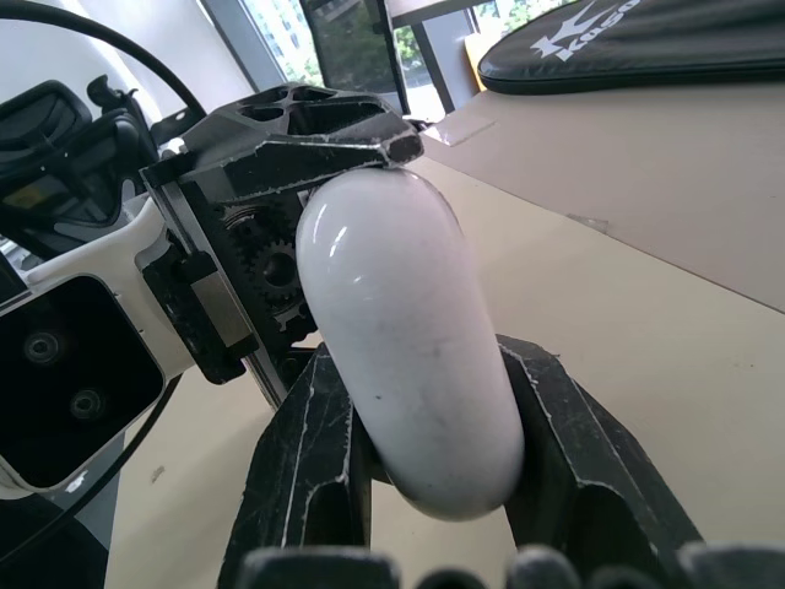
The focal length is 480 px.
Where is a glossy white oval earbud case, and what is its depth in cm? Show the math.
Location: (394, 295)
Endpoints: (353, 170), (469, 517)
Span in pixels = sqrt((469 - 353)^2 + (517 - 170)^2) = 366 px
Real span ≈ 5.1 cm
Distance from the camera = focal length * real span / span in pixels = 480 * 5.1 / 366 = 6.7 cm
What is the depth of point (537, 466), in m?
0.065
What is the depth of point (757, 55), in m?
0.354
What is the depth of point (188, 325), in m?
0.119
